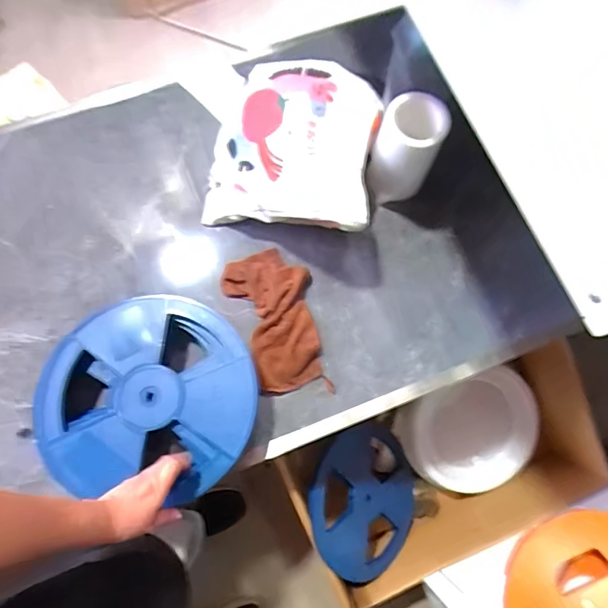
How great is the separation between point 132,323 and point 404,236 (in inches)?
20.16

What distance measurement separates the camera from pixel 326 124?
0.735 meters

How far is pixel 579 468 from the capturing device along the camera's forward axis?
3.322 feet

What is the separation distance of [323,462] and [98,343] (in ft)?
1.823

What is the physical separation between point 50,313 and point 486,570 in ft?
3.209

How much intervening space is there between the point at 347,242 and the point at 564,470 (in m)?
0.745

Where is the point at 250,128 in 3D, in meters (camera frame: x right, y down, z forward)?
(-0.097, -0.315, 0.795)

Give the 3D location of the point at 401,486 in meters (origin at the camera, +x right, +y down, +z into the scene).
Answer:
(0.232, 0.435, 1.053)

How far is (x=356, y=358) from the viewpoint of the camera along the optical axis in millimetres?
781

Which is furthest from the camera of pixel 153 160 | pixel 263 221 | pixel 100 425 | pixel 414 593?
pixel 414 593

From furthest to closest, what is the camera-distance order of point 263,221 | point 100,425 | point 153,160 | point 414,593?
point 414,593
point 153,160
point 263,221
point 100,425

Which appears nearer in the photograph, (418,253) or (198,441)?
(198,441)

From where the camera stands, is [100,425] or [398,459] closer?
[100,425]

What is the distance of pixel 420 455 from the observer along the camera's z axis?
1064 millimetres

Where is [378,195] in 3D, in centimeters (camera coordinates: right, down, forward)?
(13.8, -19.9, 81.4)

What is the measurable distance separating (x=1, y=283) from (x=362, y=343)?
2.165 ft

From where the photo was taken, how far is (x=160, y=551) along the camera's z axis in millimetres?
744

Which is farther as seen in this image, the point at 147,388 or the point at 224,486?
the point at 224,486

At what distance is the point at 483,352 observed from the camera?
790mm

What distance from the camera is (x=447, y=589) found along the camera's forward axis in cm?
89.3

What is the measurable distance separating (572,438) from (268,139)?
939 millimetres

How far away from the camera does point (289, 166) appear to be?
0.735 metres

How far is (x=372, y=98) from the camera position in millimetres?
767
